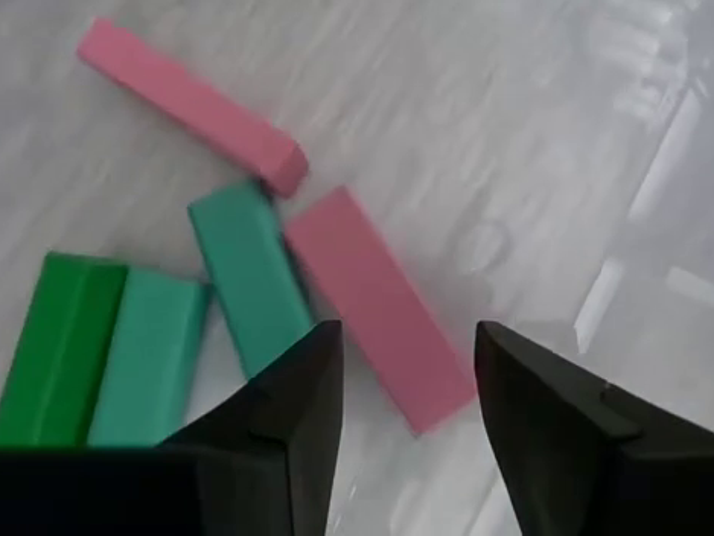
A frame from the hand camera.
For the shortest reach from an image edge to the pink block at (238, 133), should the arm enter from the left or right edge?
left
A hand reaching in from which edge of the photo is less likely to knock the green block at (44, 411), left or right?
right
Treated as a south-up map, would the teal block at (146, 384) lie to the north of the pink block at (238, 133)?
yes
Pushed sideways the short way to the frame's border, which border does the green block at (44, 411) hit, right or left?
left
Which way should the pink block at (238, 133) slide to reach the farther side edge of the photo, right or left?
right
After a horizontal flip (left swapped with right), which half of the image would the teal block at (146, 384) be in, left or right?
right
